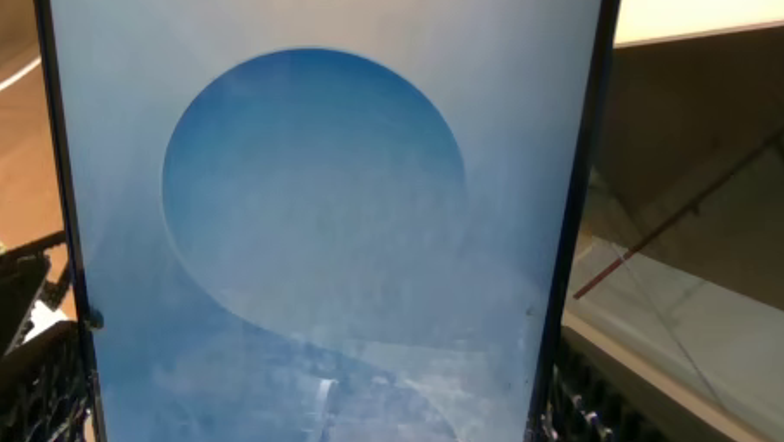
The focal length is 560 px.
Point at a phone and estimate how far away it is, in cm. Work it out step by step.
Position in the image: (327, 7)
Edge pixels: (57, 154), (587, 154)
Size in pixels = 587 - 57 = 530 px
Physical size: about 7.7 cm
Distance = focal length * physical size / size in pixels = 560 * 7.7 / 530 = 8.1 cm
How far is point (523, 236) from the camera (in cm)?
8.4
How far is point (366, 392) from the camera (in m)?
0.09
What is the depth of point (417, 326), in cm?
8.9
